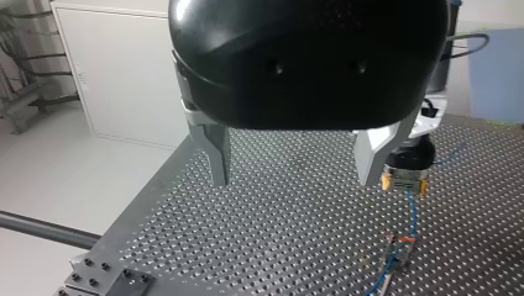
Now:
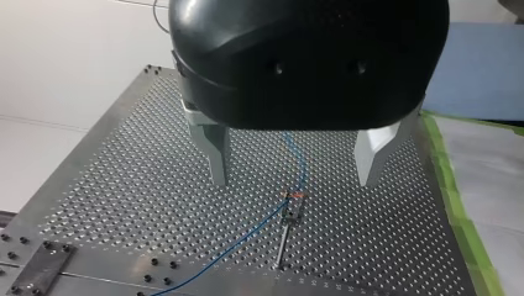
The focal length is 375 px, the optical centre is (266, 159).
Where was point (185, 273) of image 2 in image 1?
out of view
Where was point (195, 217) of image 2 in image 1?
[278, 250]
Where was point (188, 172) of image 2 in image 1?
[270, 198]
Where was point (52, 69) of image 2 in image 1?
[144, 90]
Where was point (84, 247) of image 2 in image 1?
[163, 278]
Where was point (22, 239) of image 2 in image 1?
[104, 265]
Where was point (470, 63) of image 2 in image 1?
out of view
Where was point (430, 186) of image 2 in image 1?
out of view
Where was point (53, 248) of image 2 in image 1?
[133, 277]
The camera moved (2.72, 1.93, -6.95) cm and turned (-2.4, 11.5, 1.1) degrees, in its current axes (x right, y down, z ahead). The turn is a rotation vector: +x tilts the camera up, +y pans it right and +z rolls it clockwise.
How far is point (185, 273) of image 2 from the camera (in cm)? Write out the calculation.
Same point in image 1: out of view, so can't triangulate
Estimated depth ≈ 59.2 cm
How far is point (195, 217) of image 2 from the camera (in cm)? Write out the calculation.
Same point in image 1: (278, 250)
Lens distortion: small
Corrected for the turn = (278, 250) rotated by (2.4, -11.5, -1.1) degrees = (204, 235)
Disparity in y = 235 - 217 = 18 px
Pixels from centre = 235 - 159 = 76 px
Depth = (focal length · move down - pixels from centre · move ahead) / disparity = (375 · 1.93 - 76 · (-6.95)) / 18 = (723.75 - (-528.2)) / 18 = 1251.95 / 18 = 69.6 cm
